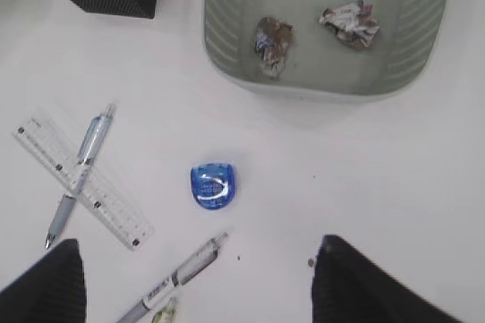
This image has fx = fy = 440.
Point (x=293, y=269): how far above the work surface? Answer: 0.0 centimeters.
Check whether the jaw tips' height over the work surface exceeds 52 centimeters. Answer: No.
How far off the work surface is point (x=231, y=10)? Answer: 2.8 centimeters.
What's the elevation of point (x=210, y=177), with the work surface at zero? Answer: 1.8 centimeters.
